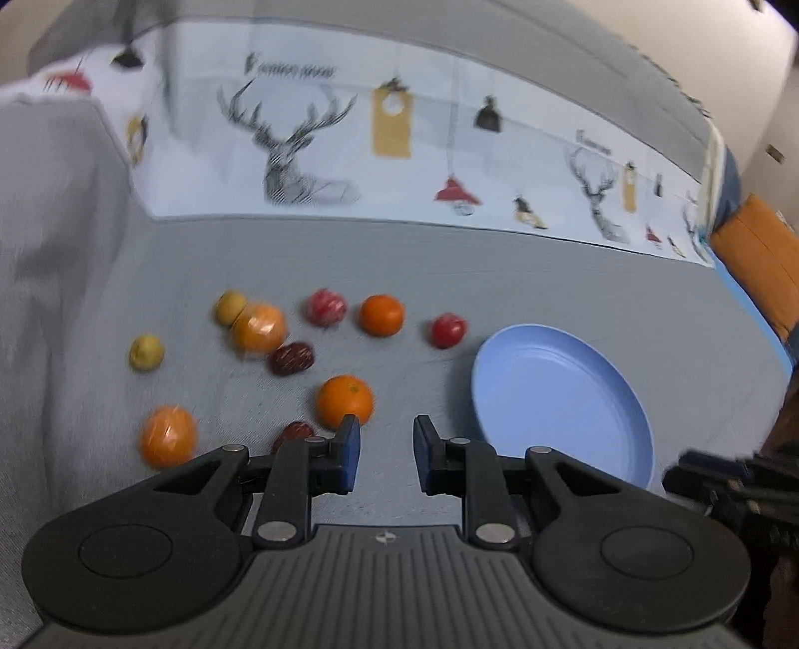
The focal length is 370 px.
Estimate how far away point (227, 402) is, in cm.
23.8
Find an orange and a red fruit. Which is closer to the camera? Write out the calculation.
Orange: at (345, 395), depth ≈ 23.9 cm
Red fruit: at (448, 332), depth ≈ 32.3 cm
Comparison: 23.9 < 32.3
Closer: orange
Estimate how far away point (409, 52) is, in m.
0.439
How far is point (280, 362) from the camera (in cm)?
25.8
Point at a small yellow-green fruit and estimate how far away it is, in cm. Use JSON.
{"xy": [145, 357], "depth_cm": 22.2}
